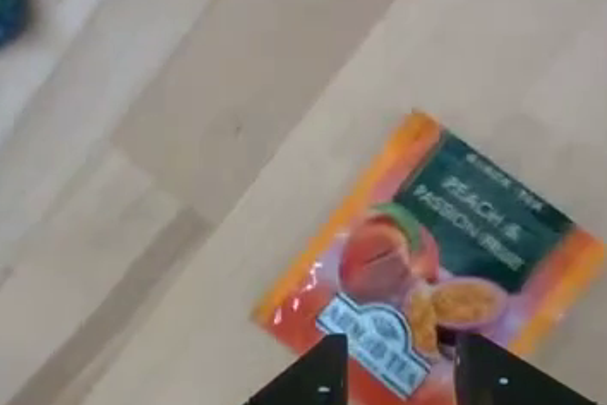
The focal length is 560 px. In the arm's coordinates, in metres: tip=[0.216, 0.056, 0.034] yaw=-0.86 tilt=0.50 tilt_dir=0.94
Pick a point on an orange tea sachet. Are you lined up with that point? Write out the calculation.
Orange tea sachet: at (432, 284)
Going straight down, the gripper lands at: (390, 354)
Gap right in the image ≈ 0.011 m
Gap up in the image ≈ 0.018 m
Image right, in the arm's axes = (cos(yaw), sin(yaw)) = (cos(-0.86), sin(-0.86)) = (0.652, -0.758)
Image up, in the arm's axes = (-sin(yaw), cos(yaw)) = (0.758, 0.652)
Move = gap right · image right + gap up · image up = 0.011 · (0.652, -0.758) + 0.018 · (0.758, 0.652) = (0.021, 0.003) m
New position = tip + move = (0.216, 0.056) + (0.021, 0.003) = (0.237, 0.059) m
Length of the move = √(0.021² + 0.003²) = 0.021 m
Lined up (within 0.02 m)? 0.021 ≥ 0.02, so no
